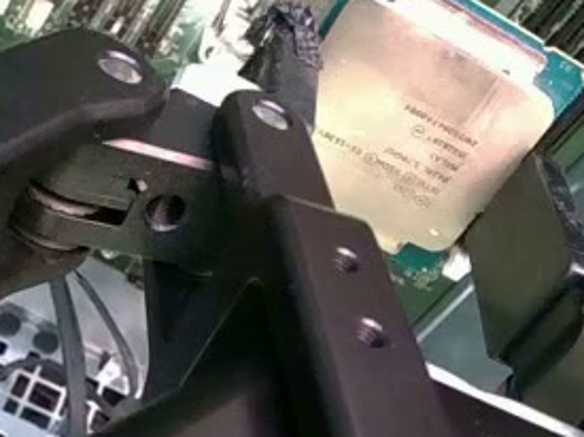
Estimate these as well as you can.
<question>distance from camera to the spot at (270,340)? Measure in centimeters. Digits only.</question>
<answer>8.5</answer>
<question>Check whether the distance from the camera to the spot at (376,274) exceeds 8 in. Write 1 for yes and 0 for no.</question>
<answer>0</answer>
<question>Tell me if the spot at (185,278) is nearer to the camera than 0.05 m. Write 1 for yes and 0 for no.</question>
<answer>0</answer>
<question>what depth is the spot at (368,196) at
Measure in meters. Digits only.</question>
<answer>0.158</answer>
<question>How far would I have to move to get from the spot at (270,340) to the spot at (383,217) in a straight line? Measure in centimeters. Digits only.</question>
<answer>7.9</answer>
